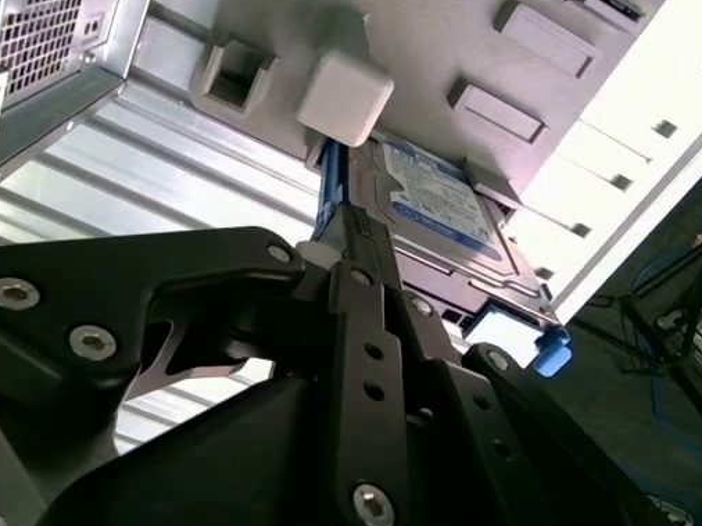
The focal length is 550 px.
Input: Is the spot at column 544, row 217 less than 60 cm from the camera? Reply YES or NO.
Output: YES
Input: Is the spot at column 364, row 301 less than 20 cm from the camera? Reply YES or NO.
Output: YES
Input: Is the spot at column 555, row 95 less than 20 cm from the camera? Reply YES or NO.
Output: NO
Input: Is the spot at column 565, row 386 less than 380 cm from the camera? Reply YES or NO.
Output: YES
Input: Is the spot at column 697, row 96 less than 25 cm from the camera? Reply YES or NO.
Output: NO
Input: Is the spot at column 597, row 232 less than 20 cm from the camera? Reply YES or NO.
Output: NO
